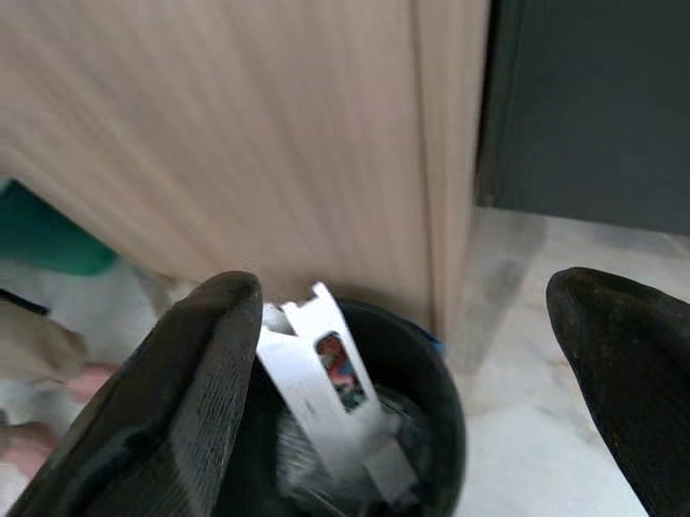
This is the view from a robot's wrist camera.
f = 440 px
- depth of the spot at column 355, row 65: 23.9 centimetres
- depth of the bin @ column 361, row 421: 58.2 centimetres
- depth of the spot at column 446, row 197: 34.5 centimetres
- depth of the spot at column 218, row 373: 7.1 centimetres
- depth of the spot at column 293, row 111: 29.1 centimetres
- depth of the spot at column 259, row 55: 25.1 centimetres
